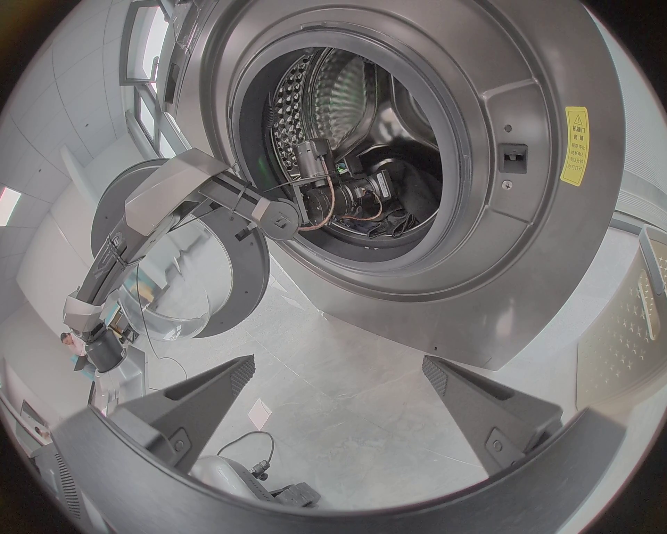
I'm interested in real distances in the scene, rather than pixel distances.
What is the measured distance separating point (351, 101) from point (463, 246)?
1.340 ft

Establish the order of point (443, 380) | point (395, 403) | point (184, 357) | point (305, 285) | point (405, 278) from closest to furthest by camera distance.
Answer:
1. point (443, 380)
2. point (405, 278)
3. point (395, 403)
4. point (305, 285)
5. point (184, 357)

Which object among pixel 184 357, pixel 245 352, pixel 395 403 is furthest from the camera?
pixel 184 357

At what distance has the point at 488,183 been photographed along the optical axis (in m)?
0.107

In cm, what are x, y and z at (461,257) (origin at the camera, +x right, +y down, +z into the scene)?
(13.9, -1.0, 17.3)

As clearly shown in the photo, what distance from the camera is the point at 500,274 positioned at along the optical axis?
14.9 centimetres

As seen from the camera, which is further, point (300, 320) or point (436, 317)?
point (300, 320)

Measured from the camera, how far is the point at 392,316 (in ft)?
1.193

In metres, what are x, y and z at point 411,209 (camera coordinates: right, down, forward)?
(0.134, -0.101, 0.297)

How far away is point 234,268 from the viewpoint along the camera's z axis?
0.360 metres

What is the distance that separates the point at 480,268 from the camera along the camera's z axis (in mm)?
166

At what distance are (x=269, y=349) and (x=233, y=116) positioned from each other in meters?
0.720

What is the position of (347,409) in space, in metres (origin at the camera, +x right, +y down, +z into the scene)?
(0.033, 0.380, 0.403)

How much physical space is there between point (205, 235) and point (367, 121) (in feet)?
1.401

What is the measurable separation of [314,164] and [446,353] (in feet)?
1.551

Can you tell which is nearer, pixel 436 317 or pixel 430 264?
pixel 430 264

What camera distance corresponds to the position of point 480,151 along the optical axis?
95mm

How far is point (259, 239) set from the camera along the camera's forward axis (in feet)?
1.178

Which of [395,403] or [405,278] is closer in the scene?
[405,278]

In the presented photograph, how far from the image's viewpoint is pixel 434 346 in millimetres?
367

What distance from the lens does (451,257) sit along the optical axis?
0.595ft

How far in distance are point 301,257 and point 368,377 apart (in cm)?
37.3

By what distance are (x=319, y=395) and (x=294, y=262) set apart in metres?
0.393
